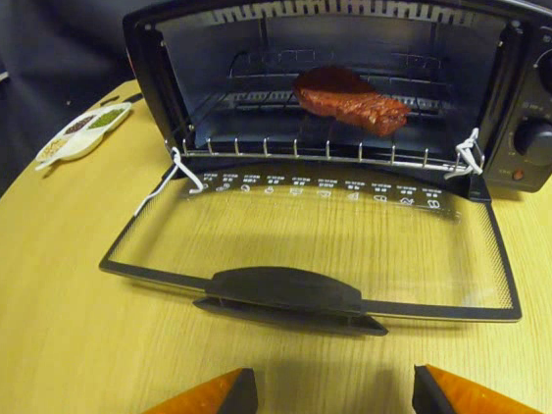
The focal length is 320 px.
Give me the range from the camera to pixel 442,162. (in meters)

Around 0.212 m.

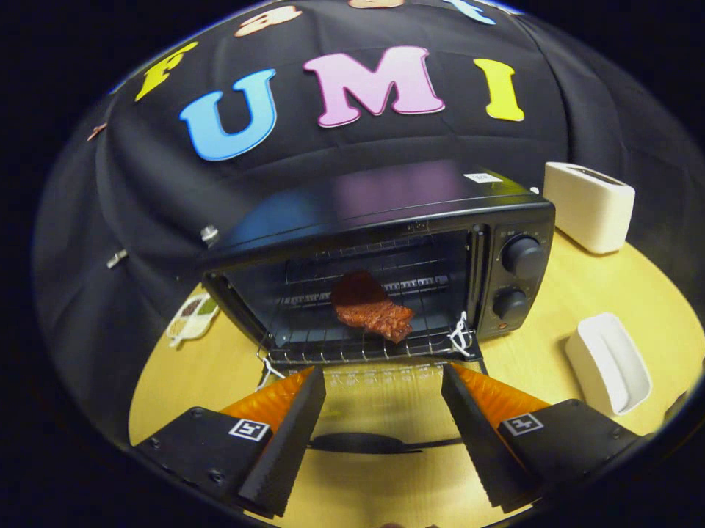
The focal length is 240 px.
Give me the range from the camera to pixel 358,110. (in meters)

Around 0.524 m.

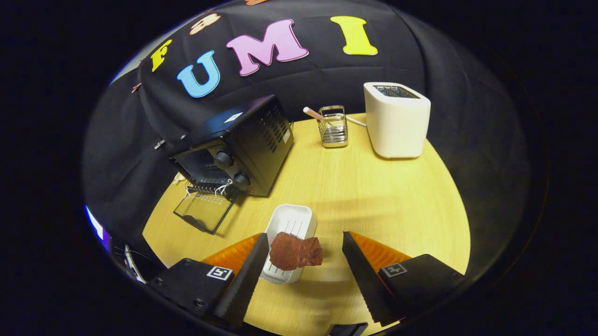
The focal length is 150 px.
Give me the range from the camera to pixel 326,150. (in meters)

Around 0.414 m.

